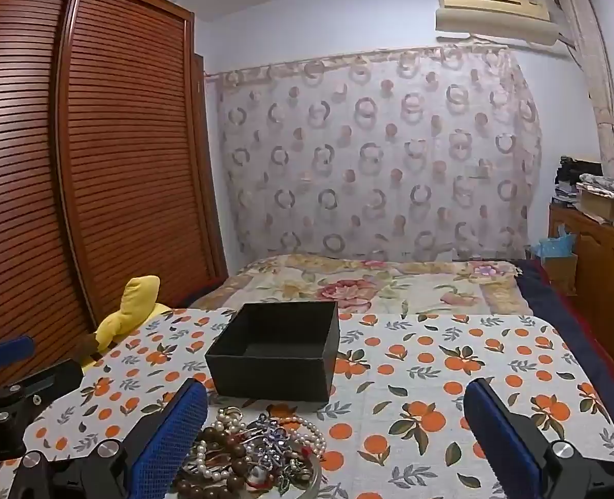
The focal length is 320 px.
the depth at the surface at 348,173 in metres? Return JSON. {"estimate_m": 2.15}
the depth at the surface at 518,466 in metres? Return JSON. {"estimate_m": 0.05}
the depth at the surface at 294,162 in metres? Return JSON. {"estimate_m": 2.23}
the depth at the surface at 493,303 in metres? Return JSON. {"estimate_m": 0.98}
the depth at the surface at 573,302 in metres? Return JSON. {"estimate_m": 1.37}
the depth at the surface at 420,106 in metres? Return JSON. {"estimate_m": 1.89}
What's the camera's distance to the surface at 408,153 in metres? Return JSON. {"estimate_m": 2.00}
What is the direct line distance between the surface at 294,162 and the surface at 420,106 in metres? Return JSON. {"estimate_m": 0.96}
